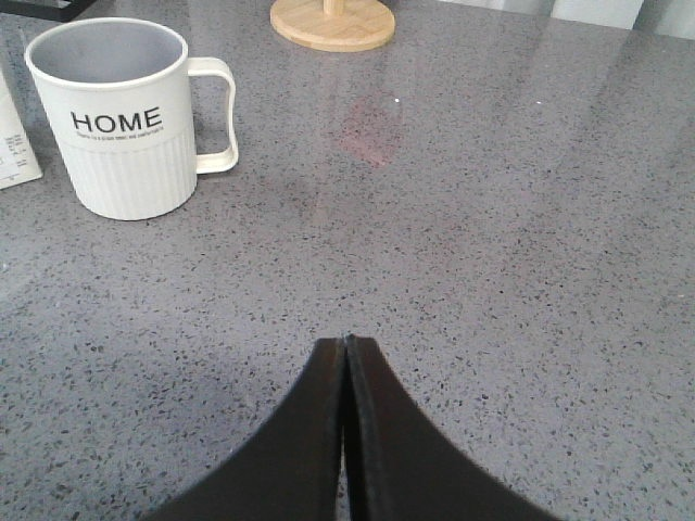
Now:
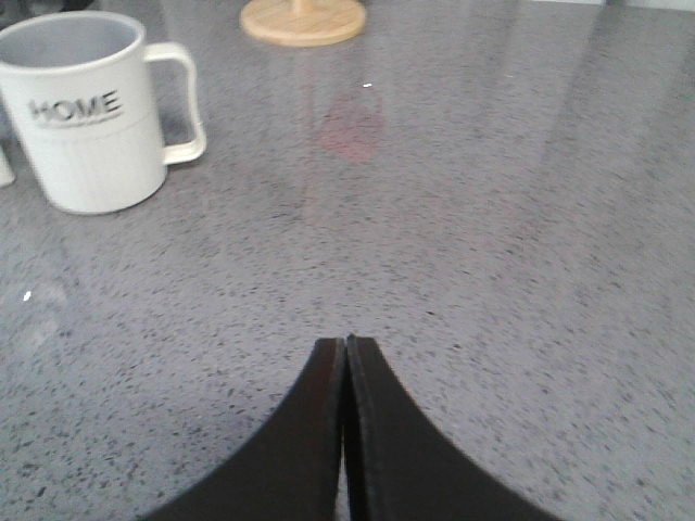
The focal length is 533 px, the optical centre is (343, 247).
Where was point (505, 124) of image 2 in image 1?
[532, 154]
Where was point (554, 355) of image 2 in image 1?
[574, 407]
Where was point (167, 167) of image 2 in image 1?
[198, 176]
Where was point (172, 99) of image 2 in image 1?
[200, 99]
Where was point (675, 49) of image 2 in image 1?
out of view
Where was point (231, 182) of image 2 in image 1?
[260, 197]
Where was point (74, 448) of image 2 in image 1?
[106, 472]
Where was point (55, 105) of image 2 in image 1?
[97, 119]
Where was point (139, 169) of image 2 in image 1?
[172, 181]
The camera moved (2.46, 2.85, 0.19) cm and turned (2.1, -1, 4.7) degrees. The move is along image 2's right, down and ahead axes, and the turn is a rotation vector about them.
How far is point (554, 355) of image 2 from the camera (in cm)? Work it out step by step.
Same point in image 1: (574, 407)
Lens distortion: small
Corrected for the turn = (574, 407) rotated by (-2.1, 1, -4.7) degrees = (601, 410)
Disparity in y = 410 - 355 = 55 px
Pixels from centre = 410 - 247 = 163 px
Depth = (focal length * move down - pixels from centre * move ahead) / disparity = (533 * 2.85 - 163 * 0.19) / 55 = (1519.05 - 30.97) / 55 = 1488.08 / 55 = 27.1 cm
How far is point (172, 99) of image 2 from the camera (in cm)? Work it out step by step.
Same point in image 1: (200, 99)
Lens distortion: small
Corrected for the turn = (200, 99) rotated by (-2.1, 1, -4.7) degrees = (200, 132)
Disparity in y = 132 - 99 = 33 px
Pixels from centre = 132 - 247 = -115 px
Depth = (focal length * move down - pixels from centre * move ahead) / disparity = (533 * 2.85 - (-115) * 0.19) / 33 = (1519.05 - (-21.85)) / 33 = 1540.9 / 33 = 46.7 cm
